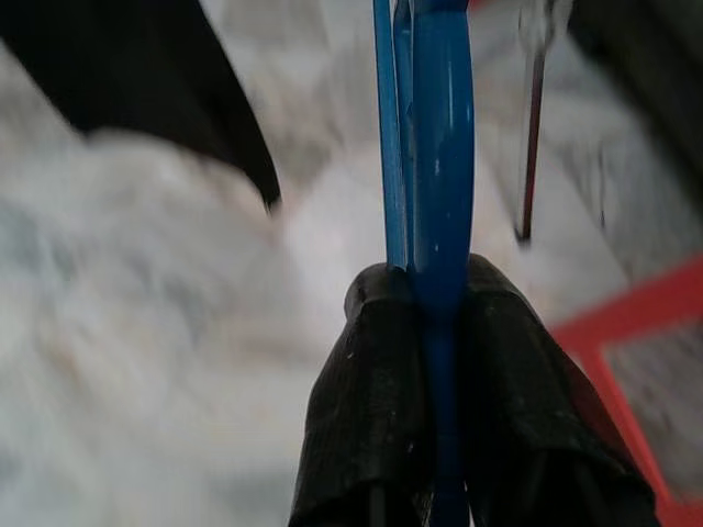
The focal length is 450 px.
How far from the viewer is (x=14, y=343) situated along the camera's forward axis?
2.553ft

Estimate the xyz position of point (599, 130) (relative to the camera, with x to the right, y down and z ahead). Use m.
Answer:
(0.551, -0.283, 0.987)

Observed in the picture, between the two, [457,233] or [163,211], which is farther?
[163,211]

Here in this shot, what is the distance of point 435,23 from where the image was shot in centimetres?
6.5

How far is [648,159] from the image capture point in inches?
37.41

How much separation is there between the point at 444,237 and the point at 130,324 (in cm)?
83.5

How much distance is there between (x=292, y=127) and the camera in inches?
38.55

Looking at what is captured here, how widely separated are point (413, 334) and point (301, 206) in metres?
0.837

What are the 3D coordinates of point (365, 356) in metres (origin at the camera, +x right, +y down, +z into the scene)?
(0.002, 0.014, 0.061)

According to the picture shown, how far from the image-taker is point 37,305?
0.804m

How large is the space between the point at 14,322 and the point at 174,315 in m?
0.289

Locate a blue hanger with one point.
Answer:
[434,153]

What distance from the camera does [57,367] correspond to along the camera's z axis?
75.8 centimetres

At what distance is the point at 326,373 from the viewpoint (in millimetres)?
64

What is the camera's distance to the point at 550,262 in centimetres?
84.3

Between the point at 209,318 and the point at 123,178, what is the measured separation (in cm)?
37.1

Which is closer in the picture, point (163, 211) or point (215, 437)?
point (215, 437)

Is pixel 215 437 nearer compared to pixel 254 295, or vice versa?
pixel 215 437
